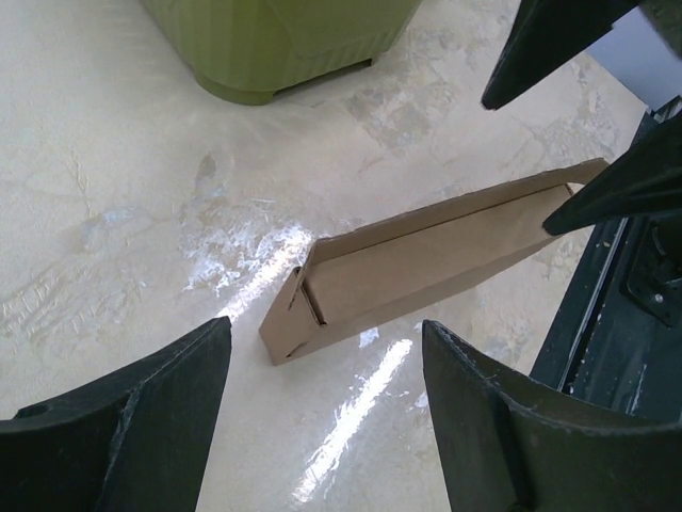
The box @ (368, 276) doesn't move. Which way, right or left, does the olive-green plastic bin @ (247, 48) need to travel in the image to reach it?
right
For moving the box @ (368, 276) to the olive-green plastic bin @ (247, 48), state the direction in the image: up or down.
up
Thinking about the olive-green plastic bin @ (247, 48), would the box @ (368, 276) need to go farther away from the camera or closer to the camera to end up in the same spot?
farther
